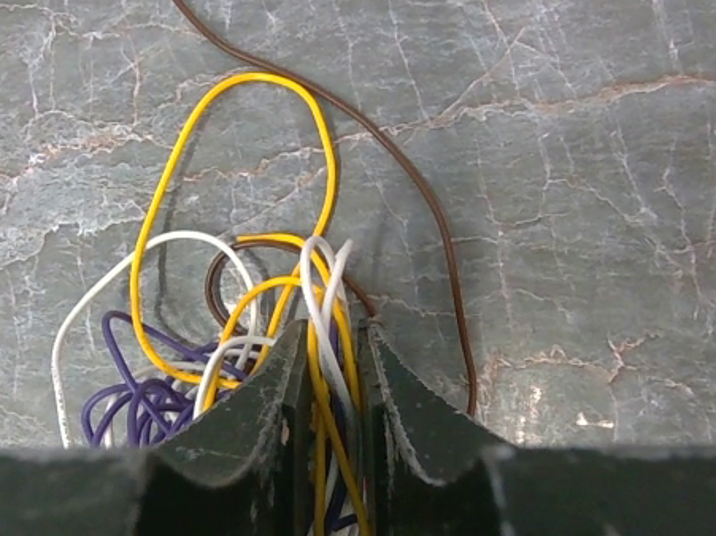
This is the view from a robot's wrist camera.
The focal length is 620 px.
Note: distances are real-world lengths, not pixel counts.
distance point (0, 38) to point (462, 333): 15.2 cm.
camera depth of point (529, 349): 15.7 cm.
depth at point (462, 333): 15.9 cm.
point (637, 356) depth (from camera): 15.4 cm.
depth reading for point (478, 175): 15.8 cm.
Distance (point (299, 325), point (178, 129)): 6.6 cm.
distance camera to point (178, 129): 16.6 cm.
